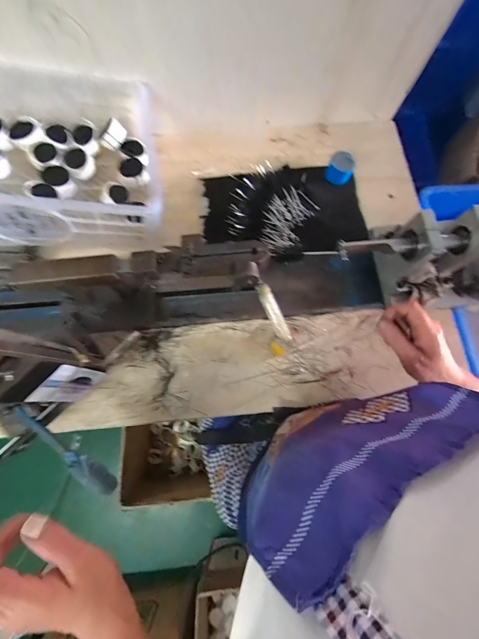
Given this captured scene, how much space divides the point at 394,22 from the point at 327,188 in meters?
0.235

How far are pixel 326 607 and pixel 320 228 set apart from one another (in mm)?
519

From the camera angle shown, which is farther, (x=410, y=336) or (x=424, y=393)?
(x=410, y=336)

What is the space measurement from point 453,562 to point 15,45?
0.789 meters

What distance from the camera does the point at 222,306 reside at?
17.33 inches

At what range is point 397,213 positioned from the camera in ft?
1.806

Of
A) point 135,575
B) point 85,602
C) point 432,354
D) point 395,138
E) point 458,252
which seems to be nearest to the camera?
point 85,602

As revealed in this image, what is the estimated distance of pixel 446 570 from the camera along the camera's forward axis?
0.479 feet

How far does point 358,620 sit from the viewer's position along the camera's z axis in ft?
0.440

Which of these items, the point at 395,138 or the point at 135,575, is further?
the point at 135,575

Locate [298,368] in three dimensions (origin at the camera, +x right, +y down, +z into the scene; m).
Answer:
(0.104, 0.085, 0.461)

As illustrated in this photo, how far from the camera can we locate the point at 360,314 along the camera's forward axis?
1.587 ft

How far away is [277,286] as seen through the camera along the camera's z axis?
45.5 centimetres

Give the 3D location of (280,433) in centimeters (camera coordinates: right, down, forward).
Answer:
(5.5, 15.5, 35.9)

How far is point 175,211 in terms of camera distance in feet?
1.849

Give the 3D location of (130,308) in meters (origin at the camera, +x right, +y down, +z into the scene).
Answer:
(-0.187, -0.019, 0.449)

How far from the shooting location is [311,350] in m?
0.467

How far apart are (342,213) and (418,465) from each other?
0.482m

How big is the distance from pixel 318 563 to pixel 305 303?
34.7 cm

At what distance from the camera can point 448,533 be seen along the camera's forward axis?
0.157 m

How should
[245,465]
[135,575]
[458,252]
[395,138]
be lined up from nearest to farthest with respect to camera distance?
[458,252]
[245,465]
[395,138]
[135,575]

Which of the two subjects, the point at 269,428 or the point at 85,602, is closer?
the point at 85,602

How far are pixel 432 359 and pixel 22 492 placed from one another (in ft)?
5.532
